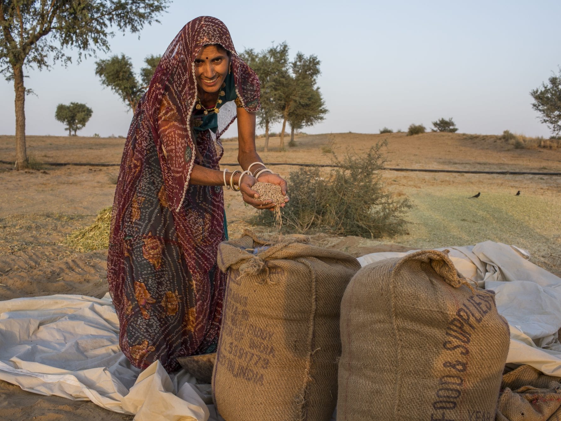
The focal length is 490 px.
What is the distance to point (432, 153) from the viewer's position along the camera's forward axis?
2022 cm

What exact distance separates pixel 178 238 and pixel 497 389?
5.16ft

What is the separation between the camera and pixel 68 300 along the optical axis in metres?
3.35

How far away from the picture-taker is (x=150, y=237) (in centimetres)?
242

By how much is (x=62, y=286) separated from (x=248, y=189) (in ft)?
8.75

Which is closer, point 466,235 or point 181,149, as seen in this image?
point 181,149

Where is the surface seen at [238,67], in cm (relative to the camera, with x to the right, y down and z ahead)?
(-22, -73, 249)

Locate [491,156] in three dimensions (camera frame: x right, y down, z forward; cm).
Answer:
(813, -208, 1873)

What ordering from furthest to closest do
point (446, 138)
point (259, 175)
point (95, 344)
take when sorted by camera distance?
point (446, 138) → point (95, 344) → point (259, 175)

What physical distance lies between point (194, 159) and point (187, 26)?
661 millimetres

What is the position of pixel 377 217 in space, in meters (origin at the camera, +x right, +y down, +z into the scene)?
(1.22, 0.09, 6.09)

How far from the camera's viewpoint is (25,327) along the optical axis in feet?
9.51

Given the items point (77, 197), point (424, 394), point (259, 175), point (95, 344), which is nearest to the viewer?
point (424, 394)

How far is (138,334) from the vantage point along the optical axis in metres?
2.38

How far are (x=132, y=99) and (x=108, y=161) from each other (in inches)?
407

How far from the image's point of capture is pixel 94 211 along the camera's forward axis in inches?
304

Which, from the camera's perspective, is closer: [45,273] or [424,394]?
[424,394]

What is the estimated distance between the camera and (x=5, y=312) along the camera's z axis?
301cm

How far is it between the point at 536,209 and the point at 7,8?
1255cm

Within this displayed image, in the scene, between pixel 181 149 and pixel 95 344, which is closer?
pixel 181 149

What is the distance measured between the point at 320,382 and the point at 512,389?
834 millimetres

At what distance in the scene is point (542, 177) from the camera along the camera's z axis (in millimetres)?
11206

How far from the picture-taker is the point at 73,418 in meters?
2.01
